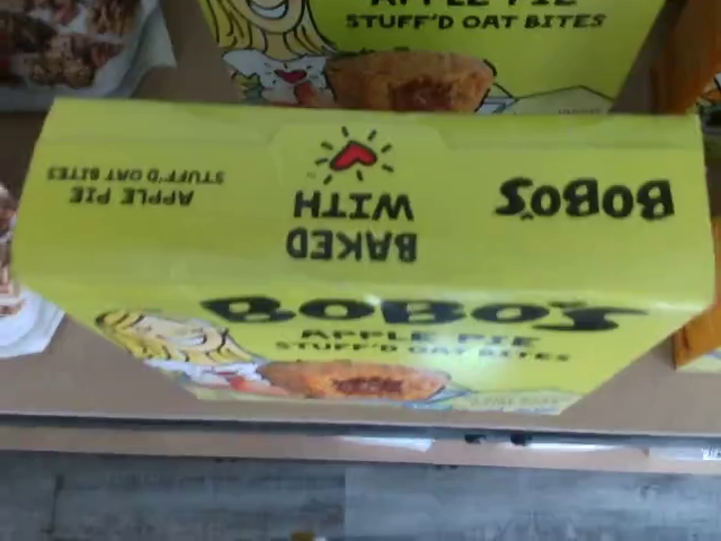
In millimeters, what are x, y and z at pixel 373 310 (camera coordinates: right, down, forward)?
(1, 7, 165)

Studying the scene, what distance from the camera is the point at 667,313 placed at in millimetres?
152

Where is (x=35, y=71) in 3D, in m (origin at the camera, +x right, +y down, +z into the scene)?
(-0.149, -0.094, 0.304)

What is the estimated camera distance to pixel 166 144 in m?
0.158

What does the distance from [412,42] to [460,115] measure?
3.87 inches

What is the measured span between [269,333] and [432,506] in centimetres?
84.7

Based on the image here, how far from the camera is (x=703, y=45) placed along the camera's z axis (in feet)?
0.854

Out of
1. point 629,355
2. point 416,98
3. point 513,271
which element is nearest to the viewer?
point 513,271

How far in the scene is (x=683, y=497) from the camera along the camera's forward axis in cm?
95.2

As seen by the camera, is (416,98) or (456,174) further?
(416,98)

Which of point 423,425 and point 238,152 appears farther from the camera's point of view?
point 423,425

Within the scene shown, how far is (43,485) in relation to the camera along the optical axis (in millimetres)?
1015

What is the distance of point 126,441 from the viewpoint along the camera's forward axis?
0.958 meters

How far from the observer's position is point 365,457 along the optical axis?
93.1cm

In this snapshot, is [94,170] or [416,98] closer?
[94,170]

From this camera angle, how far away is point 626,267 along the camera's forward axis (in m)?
0.145

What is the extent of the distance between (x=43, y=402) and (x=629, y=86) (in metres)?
0.306

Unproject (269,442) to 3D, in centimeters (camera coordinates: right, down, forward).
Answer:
(-13.9, 22.1, 94.4)

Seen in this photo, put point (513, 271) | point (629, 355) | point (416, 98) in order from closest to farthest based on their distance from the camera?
point (513, 271), point (629, 355), point (416, 98)

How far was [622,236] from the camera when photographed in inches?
5.74

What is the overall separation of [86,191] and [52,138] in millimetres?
17

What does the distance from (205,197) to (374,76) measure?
0.436 feet

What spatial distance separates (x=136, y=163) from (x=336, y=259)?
0.052 metres
